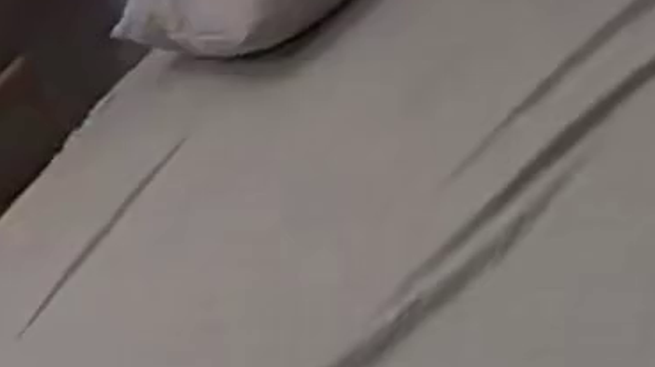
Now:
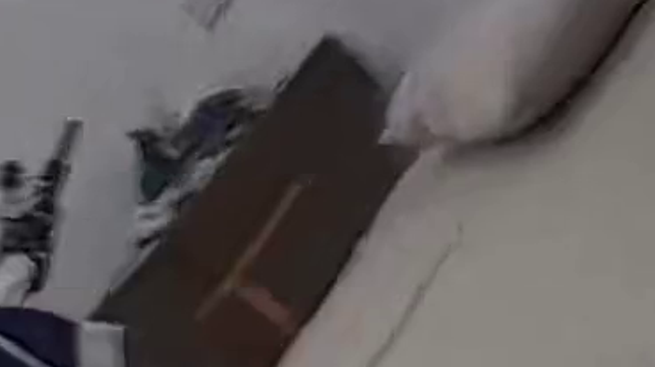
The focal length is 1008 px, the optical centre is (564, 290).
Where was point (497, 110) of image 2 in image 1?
[238, 28]
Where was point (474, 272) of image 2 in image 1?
[188, 190]
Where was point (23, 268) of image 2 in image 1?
out of view
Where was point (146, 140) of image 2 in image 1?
out of view
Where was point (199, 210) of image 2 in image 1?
out of view
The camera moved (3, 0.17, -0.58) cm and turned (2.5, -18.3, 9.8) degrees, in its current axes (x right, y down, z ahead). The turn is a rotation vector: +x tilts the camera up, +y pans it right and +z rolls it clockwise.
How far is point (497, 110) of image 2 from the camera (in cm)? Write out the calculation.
Same point in image 1: (238, 28)
Lens distortion: too large to triangulate
Depth by eye ≈ 116.8 cm
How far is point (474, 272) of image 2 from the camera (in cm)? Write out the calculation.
Same point in image 1: (188, 190)
Lens distortion: too large to triangulate
Depth by eye ≈ 105.5 cm
